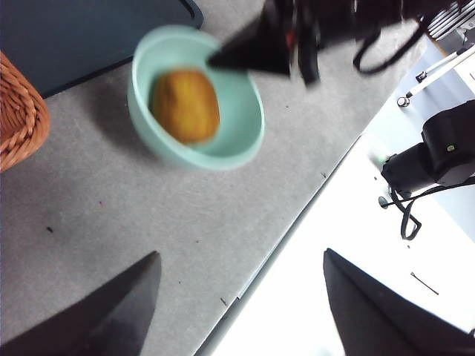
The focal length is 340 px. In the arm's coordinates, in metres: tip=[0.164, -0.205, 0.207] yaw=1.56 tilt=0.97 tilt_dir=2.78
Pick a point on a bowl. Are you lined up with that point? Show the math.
Bowl: pixel (167, 48)
Going straight down, the gripper lands at: (138, 323)
Offset right in the image ≈ -0.024 m (as if seen from straight overhead; perspective puts the point's pixel right of the landing spot)
Offset up in the image ≈ 0.217 m
Image right, in the arm's axes = (cos(yaw), sin(yaw)) = (cos(1.56), sin(1.56)) = (0.011, 1.000)
Image up, in the arm's axes = (-sin(yaw), cos(yaw)) = (-1.000, 0.011)
Move = offset right · image right + offset up · image up = -0.024 · (0.011, 1.000) + 0.217 · (-1.000, 0.011) = (-0.217, -0.022) m
Goal = tip + move = (0.164, -0.205) + (-0.217, -0.022) = (-0.053, -0.227) m
Distance to move = √((-0.217)² + (-0.022)²) = 0.218 m
Lined up (within 0.02 m)? 0.218 ≥ 0.02, so no
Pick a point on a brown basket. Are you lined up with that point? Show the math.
Brown basket: pixel (24, 111)
Going straight down, the gripper lands at: (138, 323)
Offset right in the image ≈ -0.108 m
Offset up in the image ≈ 0.119 m
Image right, in the arm's axes = (cos(yaw), sin(yaw)) = (cos(1.56), sin(1.56)) = (0.011, 1.000)
Image up, in the arm's axes = (-sin(yaw), cos(yaw)) = (-1.000, 0.011)
Move = offset right · image right + offset up · image up = -0.108 · (0.011, 1.000) + 0.119 · (-1.000, 0.011) = (-0.120, -0.107) m
Goal = tip + move = (0.164, -0.205) + (-0.120, -0.107) = (0.044, -0.312) m
Distance to move = √((-0.120)² + (-0.107)²) = 0.161 m
Lined up (within 0.02 m)? 0.161 ≥ 0.02, so no
